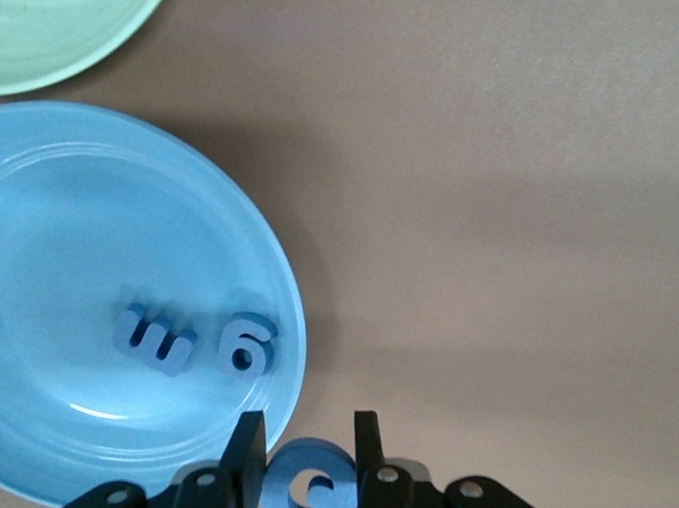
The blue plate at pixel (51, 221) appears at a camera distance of 9in.
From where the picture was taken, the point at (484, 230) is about 9in away.
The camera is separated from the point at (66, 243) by 9in.
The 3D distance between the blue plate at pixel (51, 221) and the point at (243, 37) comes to 5in.
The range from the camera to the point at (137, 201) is 9in.
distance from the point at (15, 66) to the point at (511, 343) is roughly 10in
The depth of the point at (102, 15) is 8in.
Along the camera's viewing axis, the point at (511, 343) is 9in out.
